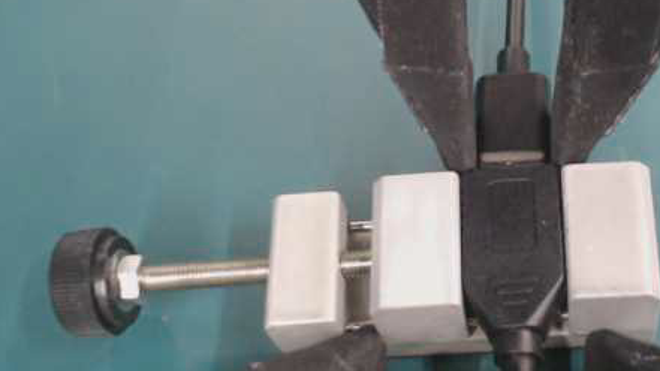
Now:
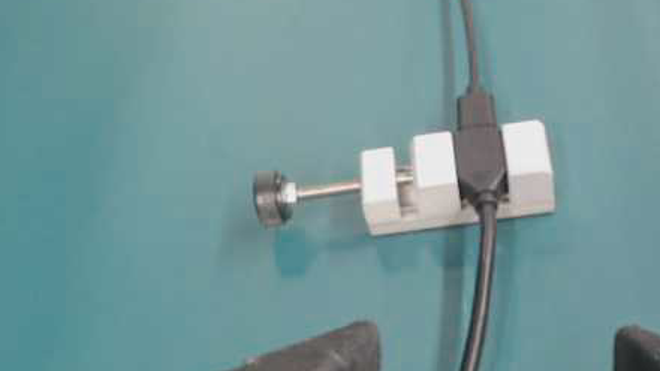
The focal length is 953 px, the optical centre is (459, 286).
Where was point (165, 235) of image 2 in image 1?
out of view
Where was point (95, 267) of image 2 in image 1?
out of view
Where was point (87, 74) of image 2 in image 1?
out of view
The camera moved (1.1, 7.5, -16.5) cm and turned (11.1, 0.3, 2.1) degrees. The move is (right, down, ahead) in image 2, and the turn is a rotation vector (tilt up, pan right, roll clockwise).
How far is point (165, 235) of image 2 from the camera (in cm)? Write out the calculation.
Same point in image 1: out of view, so can't triangulate
Estimated depth: about 35.8 cm
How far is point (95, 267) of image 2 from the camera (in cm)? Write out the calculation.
Same point in image 1: out of view, so can't triangulate
Estimated depth: about 35.4 cm
